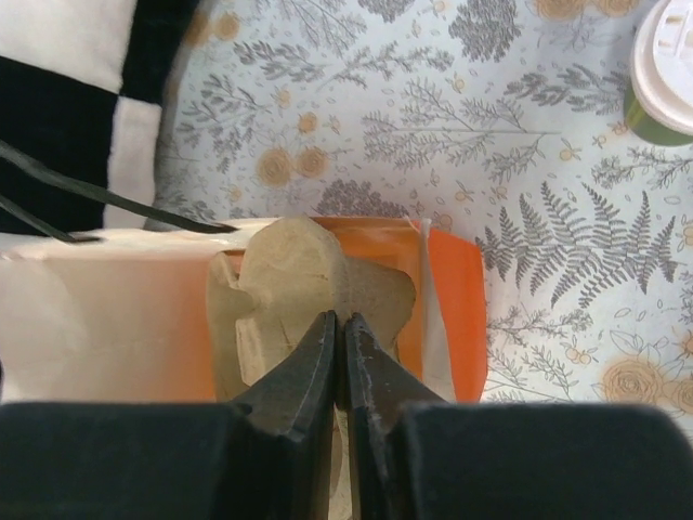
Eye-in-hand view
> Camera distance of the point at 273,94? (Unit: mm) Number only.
470
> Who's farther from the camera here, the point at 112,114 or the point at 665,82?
point at 112,114
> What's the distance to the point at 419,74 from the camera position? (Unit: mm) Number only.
418
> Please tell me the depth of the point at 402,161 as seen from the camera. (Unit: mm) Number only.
425
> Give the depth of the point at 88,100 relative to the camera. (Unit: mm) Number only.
426
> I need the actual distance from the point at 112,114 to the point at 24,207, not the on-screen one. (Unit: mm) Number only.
116
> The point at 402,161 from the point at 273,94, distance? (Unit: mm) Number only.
152
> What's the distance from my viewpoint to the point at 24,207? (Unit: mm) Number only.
412
